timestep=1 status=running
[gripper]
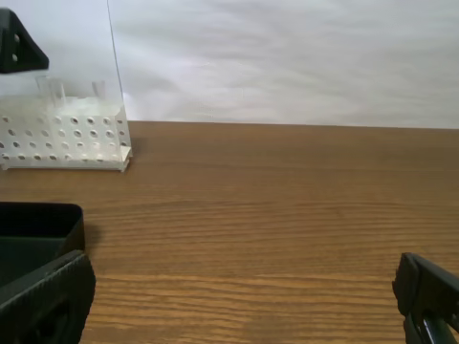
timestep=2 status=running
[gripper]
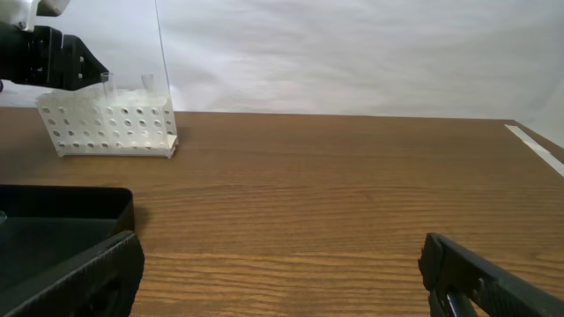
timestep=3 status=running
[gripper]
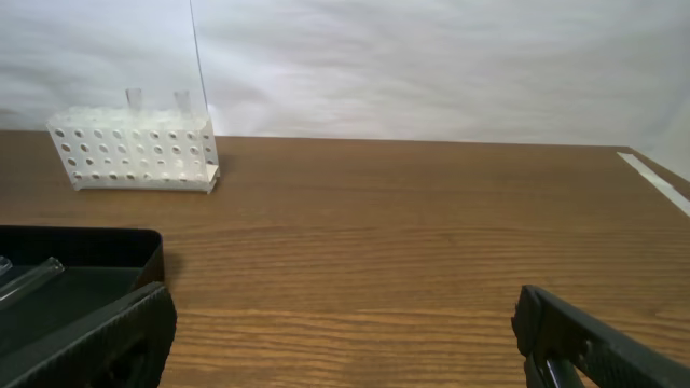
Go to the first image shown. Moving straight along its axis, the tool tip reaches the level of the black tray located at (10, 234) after 15.7 centimeters.
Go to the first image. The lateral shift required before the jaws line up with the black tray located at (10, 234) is 26.3 centimeters left.
